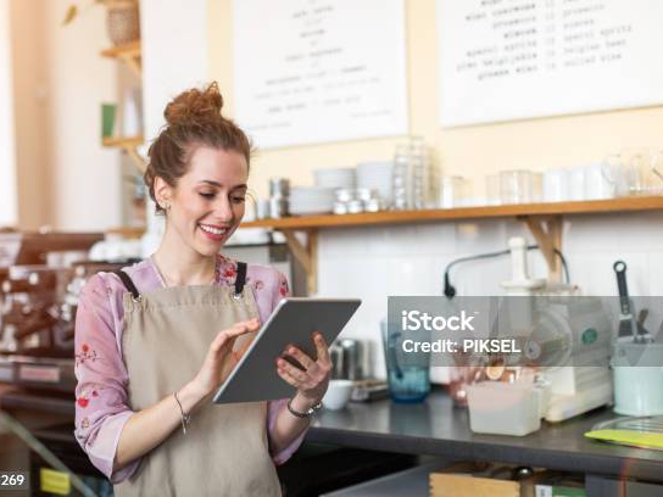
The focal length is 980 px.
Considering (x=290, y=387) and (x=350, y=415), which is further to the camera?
(x=350, y=415)

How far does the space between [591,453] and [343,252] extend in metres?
1.23

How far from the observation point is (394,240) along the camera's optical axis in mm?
2895

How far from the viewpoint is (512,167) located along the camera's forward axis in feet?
8.59

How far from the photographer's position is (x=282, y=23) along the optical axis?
3051 mm

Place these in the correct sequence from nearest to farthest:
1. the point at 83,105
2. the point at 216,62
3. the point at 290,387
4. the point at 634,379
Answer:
1. the point at 290,387
2. the point at 634,379
3. the point at 216,62
4. the point at 83,105

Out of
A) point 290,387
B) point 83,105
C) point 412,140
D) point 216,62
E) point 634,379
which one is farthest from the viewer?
point 83,105

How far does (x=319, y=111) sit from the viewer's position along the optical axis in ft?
9.78

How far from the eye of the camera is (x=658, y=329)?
213 cm

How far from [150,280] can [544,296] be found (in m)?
0.98

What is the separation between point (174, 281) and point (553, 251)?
3.98ft

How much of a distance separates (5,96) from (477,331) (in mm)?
3628

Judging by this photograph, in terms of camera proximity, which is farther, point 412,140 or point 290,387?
point 412,140

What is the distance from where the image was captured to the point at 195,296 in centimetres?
170

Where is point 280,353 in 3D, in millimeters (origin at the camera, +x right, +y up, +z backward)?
(-76, -158, -1476)

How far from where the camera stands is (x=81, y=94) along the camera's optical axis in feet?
15.2

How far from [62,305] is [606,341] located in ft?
6.23

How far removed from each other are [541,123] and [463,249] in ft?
1.37

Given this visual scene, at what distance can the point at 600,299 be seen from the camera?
2.39 metres

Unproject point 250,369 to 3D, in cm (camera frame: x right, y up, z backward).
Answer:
(-12, -18, -144)

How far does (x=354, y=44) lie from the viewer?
289 centimetres

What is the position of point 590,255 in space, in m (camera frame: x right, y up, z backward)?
(0.67, -0.02, -2.54)

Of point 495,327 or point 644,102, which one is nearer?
point 495,327
